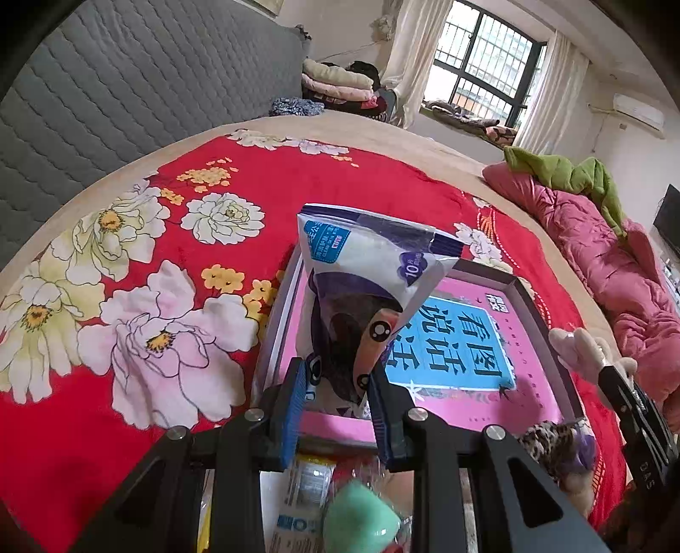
**Please give distance of the shallow box at (x=272, y=323) from point (x=318, y=346). Answer in a sentence.**
The direct distance between the shallow box at (x=272, y=323) and point (x=318, y=346) works out to 0.069 m.

**How far away from the viewer does the shallow box at (x=272, y=323) sit? Answer in a sentence.**
The photo places the shallow box at (x=272, y=323) at a depth of 0.176 m.

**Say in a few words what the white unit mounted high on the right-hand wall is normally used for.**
Cooling or heating the room

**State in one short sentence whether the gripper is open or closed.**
The gripper is partly open, with a packet between its fingers.

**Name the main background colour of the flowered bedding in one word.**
Red

**Compute the depth of point (x=179, y=243) in camera coordinates. Answer in a sentence.**
The camera is separated from point (x=179, y=243) by 0.235 m.

**Point (x=169, y=108) — depth? Answer in a sentence.**
Point (x=169, y=108) lies at roughly 0.423 m from the camera.

